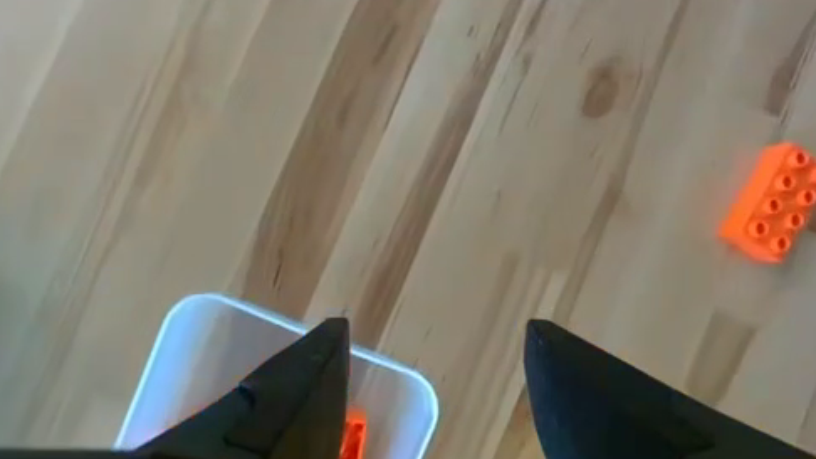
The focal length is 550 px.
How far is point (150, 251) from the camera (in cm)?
30.0
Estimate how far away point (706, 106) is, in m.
0.34
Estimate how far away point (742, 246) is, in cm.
33.0
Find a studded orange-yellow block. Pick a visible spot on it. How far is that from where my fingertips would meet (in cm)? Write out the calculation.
Where the fingertips would meet: at (447, 347), depth ≈ 11.0 cm
Studded orange-yellow block: at (764, 222), depth ≈ 31.7 cm
Forward = object depth - fingertip depth = 31.7 - 11.0 = 20.7 cm
Right of the fingertips ≈ 20.6 cm
Down from the fingertips ≈ -3.7 cm
Distance = √(forward² + right² + down²) = √(20.7² + 20.6² + (-3.7)²) = 29.4 cm
